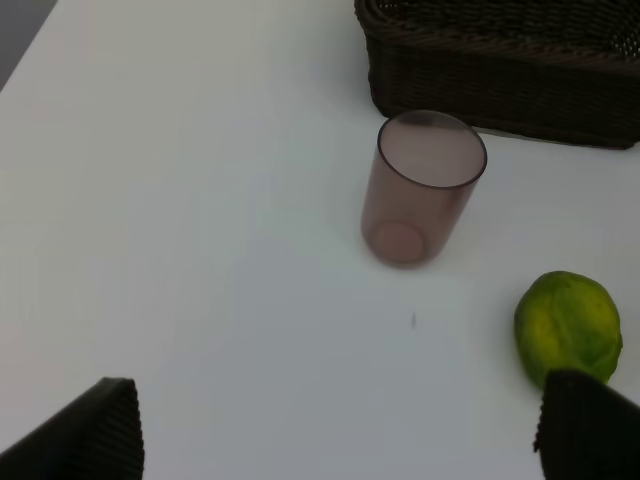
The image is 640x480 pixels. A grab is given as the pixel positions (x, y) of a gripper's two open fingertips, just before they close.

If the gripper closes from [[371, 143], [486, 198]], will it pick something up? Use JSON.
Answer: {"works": true}

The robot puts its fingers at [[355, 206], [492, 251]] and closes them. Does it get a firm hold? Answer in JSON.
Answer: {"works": false, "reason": "slips"}

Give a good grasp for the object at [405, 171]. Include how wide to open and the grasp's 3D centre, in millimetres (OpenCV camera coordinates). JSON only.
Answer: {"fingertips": [[355, 157], [488, 201]], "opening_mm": 90, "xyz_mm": [61, -42, 391]}

